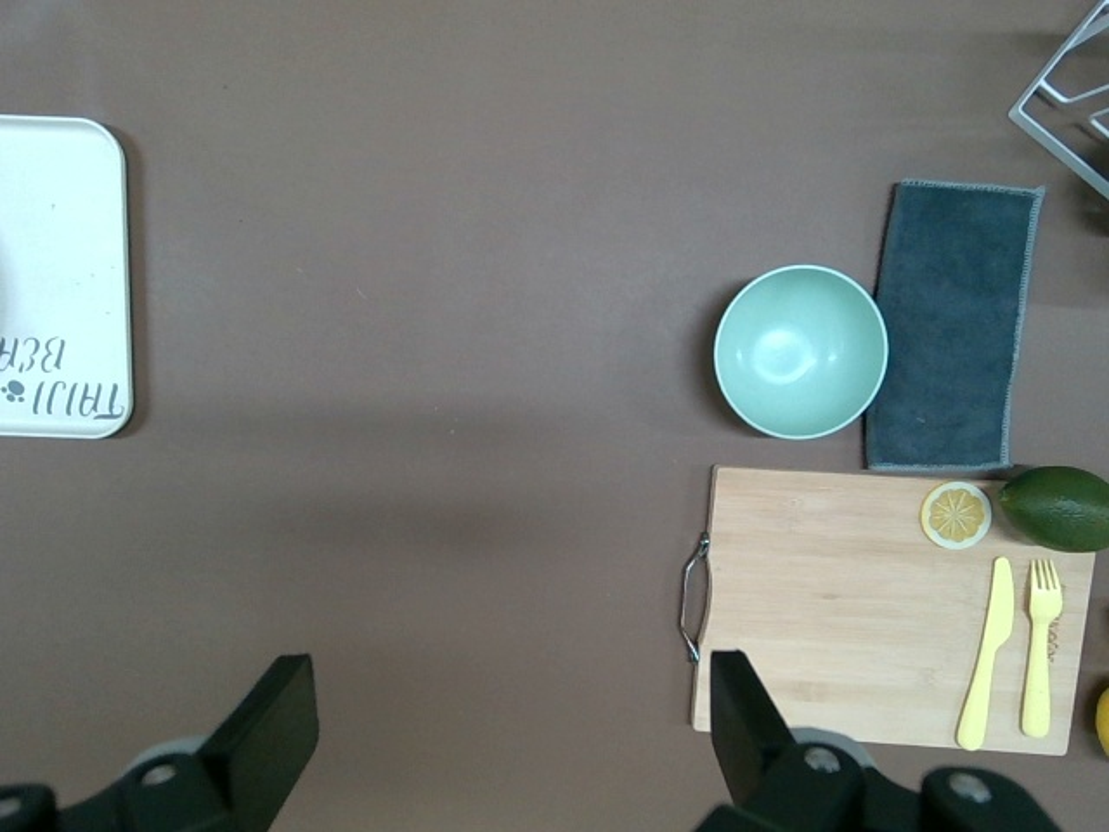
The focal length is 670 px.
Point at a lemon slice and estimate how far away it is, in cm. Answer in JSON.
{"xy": [957, 515], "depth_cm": 56.1}
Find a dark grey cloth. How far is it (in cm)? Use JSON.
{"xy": [957, 259], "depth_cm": 54.9}
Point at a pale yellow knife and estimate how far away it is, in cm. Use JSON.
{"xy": [1002, 598], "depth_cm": 56.9}
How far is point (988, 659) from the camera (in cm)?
57.4
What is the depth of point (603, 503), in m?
0.579
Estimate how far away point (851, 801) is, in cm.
9.5
